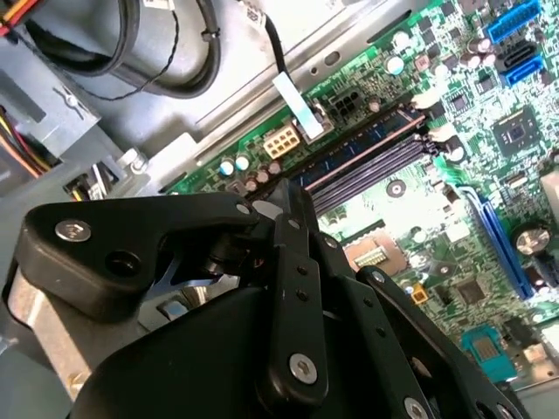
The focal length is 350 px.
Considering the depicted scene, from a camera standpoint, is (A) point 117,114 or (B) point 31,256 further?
(A) point 117,114

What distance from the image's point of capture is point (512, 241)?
22.5 cm

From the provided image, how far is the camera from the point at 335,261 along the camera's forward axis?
114 millimetres

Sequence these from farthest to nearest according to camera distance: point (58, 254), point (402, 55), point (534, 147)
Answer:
point (534, 147) > point (402, 55) > point (58, 254)

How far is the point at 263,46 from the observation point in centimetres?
19.2

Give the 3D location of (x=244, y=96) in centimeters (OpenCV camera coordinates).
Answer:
(-2.0, -6.7, 20.4)

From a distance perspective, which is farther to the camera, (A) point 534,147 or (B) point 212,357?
(A) point 534,147

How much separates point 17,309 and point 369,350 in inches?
2.92

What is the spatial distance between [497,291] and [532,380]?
0.063m

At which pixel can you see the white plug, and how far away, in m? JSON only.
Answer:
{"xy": [282, 140], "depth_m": 0.190}

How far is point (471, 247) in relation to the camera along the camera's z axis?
0.761 ft

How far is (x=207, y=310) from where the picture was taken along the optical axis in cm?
7.5

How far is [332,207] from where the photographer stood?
8.46 inches

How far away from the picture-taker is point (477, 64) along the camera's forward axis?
0.169m

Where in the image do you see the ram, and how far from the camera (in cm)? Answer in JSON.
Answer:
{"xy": [371, 140], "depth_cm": 17.4}

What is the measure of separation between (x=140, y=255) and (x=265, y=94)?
0.148 m

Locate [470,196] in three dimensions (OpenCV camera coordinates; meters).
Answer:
(0.111, -0.007, 0.198)

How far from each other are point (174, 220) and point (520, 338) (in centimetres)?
27.5

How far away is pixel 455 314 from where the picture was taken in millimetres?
261
